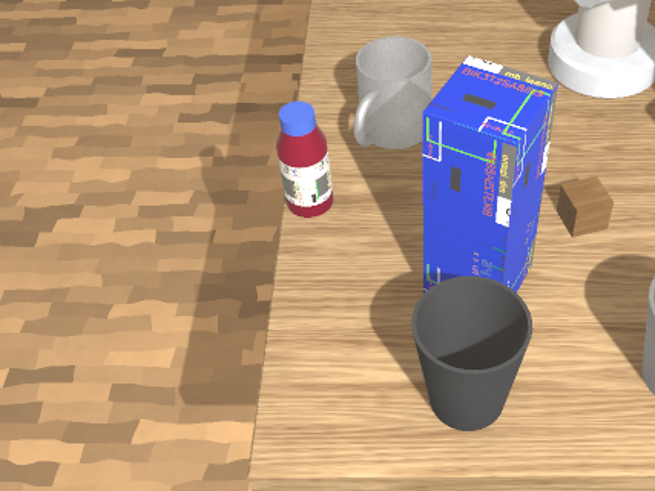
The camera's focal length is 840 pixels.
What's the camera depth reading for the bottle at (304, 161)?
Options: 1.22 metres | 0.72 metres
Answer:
0.72 metres
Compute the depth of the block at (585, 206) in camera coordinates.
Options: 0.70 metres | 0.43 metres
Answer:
0.70 metres
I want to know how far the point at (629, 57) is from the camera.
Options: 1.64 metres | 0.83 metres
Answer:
0.83 metres
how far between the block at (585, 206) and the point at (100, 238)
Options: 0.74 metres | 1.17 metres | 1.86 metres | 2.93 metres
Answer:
1.17 metres
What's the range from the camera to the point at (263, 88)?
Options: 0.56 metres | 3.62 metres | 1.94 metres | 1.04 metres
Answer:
1.94 metres
